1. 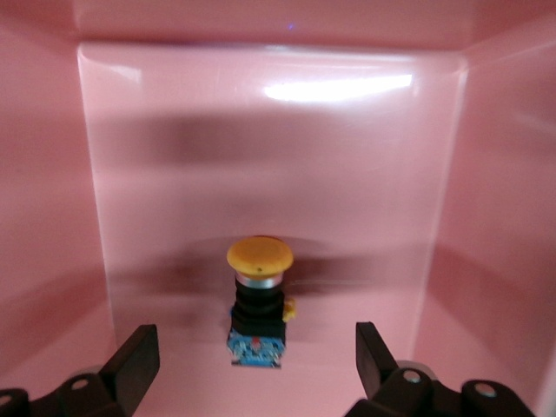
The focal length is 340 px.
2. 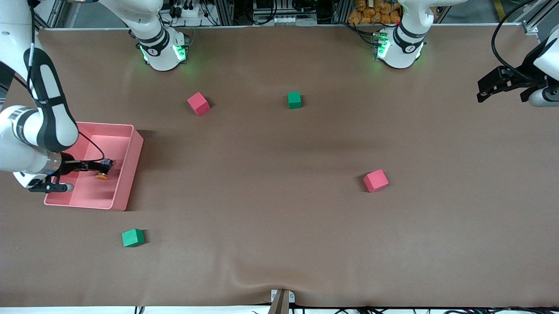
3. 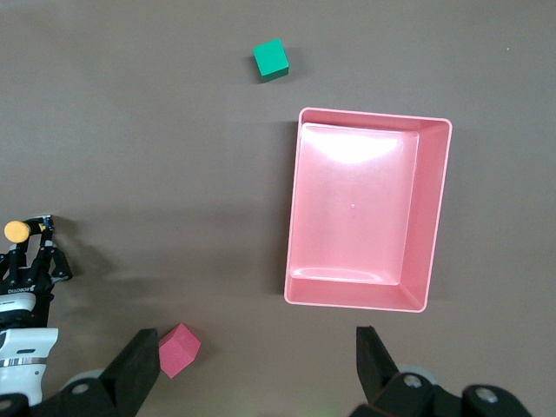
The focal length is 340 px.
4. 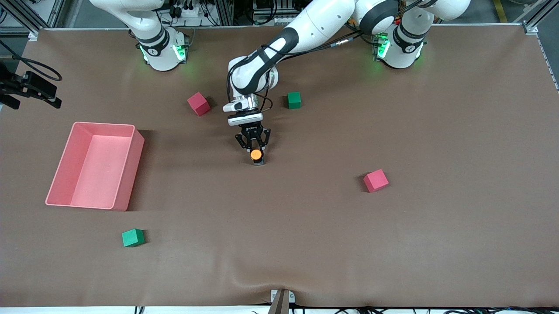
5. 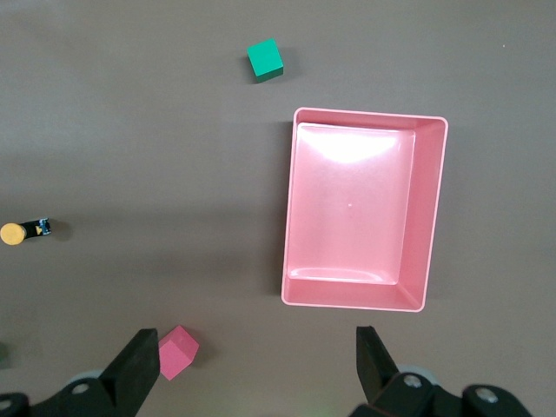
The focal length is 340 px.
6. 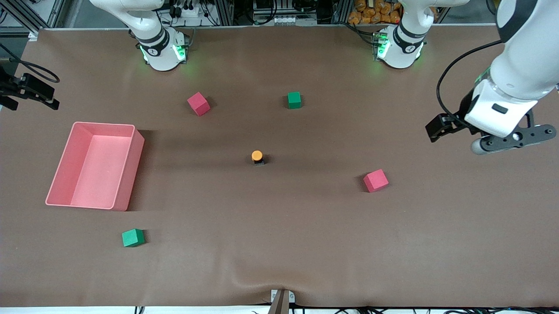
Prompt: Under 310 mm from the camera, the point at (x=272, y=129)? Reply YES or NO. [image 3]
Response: NO.

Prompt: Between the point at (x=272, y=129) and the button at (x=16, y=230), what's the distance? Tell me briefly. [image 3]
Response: Approximately 474 mm.

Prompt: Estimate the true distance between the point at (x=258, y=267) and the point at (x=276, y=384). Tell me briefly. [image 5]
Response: roughly 258 mm

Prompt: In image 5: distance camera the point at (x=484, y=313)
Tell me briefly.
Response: Roughly 672 mm from the viewpoint.

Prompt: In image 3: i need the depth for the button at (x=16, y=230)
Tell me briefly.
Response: The camera is 565 mm from the button at (x=16, y=230).

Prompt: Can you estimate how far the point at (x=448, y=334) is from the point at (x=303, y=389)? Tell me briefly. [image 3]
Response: Looks like 321 mm.

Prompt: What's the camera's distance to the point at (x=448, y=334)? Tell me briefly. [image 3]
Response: 682 mm, roughly.

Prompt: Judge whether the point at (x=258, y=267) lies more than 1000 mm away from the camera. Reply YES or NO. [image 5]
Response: NO.

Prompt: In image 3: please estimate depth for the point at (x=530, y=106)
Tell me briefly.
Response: The camera is 616 mm from the point at (x=530, y=106).

